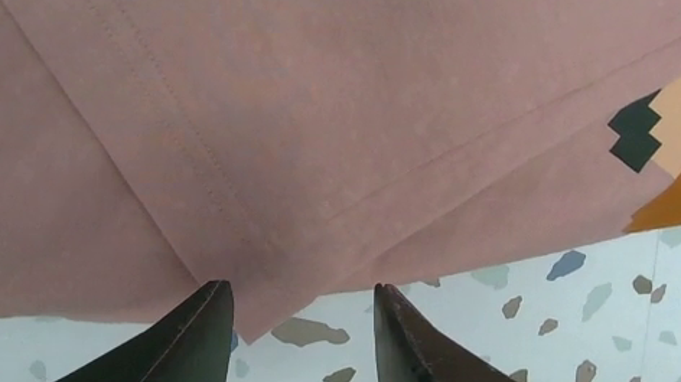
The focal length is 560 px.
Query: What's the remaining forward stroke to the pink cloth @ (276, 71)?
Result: 6.9 cm
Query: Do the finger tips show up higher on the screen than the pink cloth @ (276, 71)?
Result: no
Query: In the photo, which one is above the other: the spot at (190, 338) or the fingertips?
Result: the fingertips
